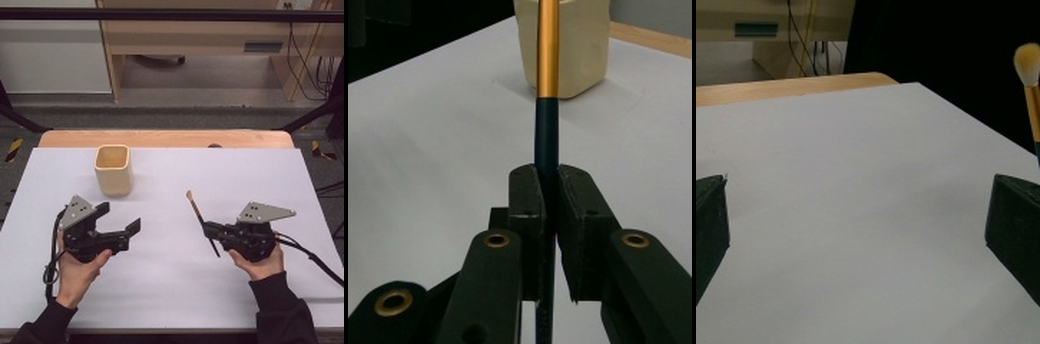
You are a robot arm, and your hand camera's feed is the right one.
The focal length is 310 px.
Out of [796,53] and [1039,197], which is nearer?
[1039,197]

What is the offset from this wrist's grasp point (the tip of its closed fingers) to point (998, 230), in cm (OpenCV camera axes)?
(4.4, 0.9, -1.8)

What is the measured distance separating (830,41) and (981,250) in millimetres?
1621

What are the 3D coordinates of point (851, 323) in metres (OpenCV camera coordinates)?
(-0.012, 0.108, 0.222)

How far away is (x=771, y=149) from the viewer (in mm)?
349

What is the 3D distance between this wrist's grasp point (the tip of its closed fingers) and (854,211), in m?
0.200

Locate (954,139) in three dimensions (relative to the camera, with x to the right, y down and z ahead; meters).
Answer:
(0.128, -0.049, 0.489)

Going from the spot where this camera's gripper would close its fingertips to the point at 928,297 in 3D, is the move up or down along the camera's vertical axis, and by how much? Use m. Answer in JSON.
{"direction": "down", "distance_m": 0.093}

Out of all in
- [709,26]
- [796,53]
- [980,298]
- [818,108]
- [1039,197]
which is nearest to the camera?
[1039,197]

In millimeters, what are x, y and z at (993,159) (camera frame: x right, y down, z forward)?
(177, -18, 473)

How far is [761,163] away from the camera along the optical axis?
325mm

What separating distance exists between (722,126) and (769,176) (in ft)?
0.342

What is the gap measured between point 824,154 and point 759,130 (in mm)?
86

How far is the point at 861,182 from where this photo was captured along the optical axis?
0.349m

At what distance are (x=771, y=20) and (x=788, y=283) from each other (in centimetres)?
146.3

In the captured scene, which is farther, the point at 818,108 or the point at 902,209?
the point at 818,108

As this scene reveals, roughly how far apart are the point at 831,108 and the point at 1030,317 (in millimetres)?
344

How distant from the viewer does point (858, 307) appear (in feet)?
0.763

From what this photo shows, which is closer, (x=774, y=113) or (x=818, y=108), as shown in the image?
(x=774, y=113)

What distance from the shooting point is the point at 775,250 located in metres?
0.248

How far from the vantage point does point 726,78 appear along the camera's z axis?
5.442ft

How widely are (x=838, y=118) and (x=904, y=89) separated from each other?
0.202 meters

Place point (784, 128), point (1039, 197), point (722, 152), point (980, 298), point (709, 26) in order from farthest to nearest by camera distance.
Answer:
point (709, 26) > point (784, 128) > point (722, 152) > point (980, 298) > point (1039, 197)

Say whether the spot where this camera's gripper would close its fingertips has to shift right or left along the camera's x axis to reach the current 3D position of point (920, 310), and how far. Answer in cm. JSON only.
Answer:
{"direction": "right", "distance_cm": 4.6}

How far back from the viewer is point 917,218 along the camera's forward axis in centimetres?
32.9

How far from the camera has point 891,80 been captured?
67.3cm

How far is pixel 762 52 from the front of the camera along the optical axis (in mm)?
1857
